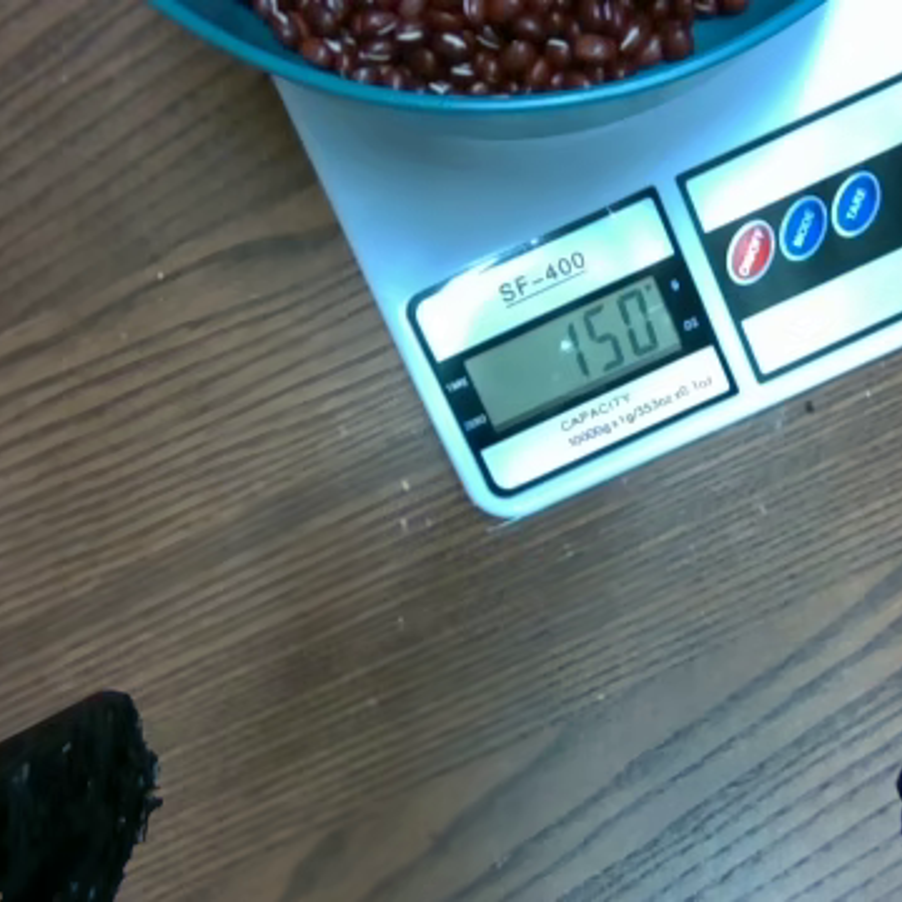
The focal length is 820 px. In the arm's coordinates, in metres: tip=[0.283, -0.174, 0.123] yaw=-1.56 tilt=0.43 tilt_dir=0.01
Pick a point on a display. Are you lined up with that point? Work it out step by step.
Display: pixel (590, 347)
Where the gripper would land: (544, 563)
Error right in the image ≈ 0.011 m
Error up in the image ≈ 0.058 m
Image right, in the arm's axes = (cos(yaw), sin(yaw)) = (cos(-1.56), sin(-1.56)) = (0.011, -1.000)
Image up, in the arm's axes = (-sin(yaw), cos(yaw)) = (1.000, 0.011)
Move = error right × image right + error up × image up = 0.011 × (0.011, -1.000) + 0.058 × (1.000, 0.011) = (0.058, -0.010) m
Target = tip + move = (0.283, -0.174) + (0.058, -0.010) = (0.341, -0.184) m
Distance to move = √(0.058² + (-0.010)²) = 0.059 m
Lined up (within 0.02 m)? 0.059 ≥ 0.02, so no
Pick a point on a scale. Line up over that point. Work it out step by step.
Scale: pixel (640, 271)
Where the gripper would land: (544, 563)
Error right in the image ≈ 0.023 m
Error up in the image ≈ 0.077 m
Image right, in the arm's axes = (cos(yaw), sin(yaw)) = (cos(-1.56), sin(-1.56)) = (0.011, -1.000)
Image up, in the arm's axes = (-sin(yaw), cos(yaw)) = (1.000, 0.011)
Move = error right × image right + error up × image up = 0.023 × (0.011, -1.000) + 0.077 × (1.000, 0.011) = (0.077, -0.022) m
Target = tip + move = (0.283, -0.174) + (0.077, -0.022) = (0.360, -0.196) m
Distance to move = √(0.077² + (-0.022)²) = 0.080 m
Lined up already (within 0.02 m)? 0.080 ≥ 0.02, so no
